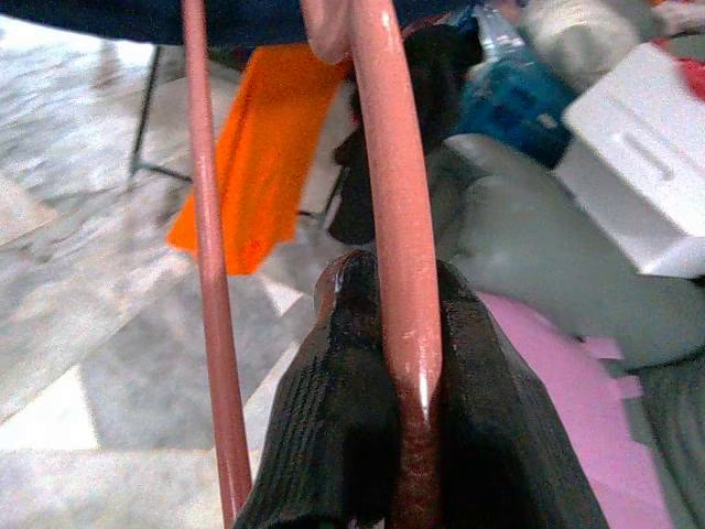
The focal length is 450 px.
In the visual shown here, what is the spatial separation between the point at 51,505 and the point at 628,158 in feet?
3.771

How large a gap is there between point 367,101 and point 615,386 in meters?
0.921

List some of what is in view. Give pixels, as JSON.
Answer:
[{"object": "pink plastic hanger", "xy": [399, 198]}]

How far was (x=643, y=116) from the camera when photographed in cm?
84.7

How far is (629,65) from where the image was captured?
2.916 feet

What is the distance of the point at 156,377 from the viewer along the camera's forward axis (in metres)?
0.873

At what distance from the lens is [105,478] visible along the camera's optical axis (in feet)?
2.437

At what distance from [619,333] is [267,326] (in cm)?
75.0

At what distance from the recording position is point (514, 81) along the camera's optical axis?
0.978 m

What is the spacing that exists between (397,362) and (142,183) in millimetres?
1275

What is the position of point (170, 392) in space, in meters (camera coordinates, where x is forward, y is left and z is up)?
(0.867, 0.353, -0.253)

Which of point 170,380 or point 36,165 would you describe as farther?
point 36,165

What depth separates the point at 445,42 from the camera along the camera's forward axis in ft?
2.502

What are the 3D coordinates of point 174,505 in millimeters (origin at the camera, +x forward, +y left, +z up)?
(762, 302, -414)

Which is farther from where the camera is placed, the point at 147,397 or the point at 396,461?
the point at 147,397

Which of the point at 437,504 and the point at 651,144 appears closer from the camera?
the point at 437,504

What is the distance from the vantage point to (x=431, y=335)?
0.064 m

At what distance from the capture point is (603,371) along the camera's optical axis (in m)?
0.840
